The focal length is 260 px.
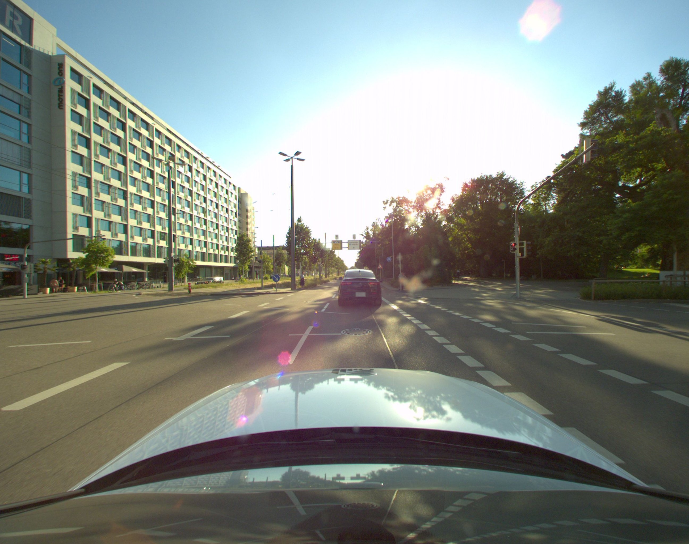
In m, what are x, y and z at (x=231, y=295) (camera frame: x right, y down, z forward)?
(-7.97, 1.69, 17.51)

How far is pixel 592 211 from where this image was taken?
2306cm

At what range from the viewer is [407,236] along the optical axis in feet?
115

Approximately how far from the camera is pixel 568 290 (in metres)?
17.9

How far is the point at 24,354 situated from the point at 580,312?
14570 millimetres

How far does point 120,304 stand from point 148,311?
4347mm

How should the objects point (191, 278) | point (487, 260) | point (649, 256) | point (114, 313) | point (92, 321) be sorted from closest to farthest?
point (92, 321) → point (114, 313) → point (649, 256) → point (487, 260) → point (191, 278)

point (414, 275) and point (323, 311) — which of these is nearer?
point (323, 311)

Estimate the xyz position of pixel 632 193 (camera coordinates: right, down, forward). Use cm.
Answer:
(2211, -590, 2012)

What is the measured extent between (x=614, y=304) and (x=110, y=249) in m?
46.7

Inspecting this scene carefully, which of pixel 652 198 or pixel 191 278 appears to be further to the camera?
pixel 191 278

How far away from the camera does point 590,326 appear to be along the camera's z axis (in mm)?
6646

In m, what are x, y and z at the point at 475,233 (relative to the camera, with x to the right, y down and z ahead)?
(21.80, -6.38, 44.44)

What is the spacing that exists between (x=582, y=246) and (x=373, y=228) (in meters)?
56.9

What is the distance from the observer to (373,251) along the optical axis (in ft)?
207

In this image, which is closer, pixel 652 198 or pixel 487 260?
pixel 652 198

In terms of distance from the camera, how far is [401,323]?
7.46m

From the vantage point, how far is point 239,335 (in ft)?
20.7

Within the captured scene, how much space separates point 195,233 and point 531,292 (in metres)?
67.7

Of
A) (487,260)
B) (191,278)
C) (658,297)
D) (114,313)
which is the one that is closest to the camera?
(114,313)

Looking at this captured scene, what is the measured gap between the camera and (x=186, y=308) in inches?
436

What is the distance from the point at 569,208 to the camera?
2333 centimetres

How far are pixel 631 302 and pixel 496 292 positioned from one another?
7.02 meters
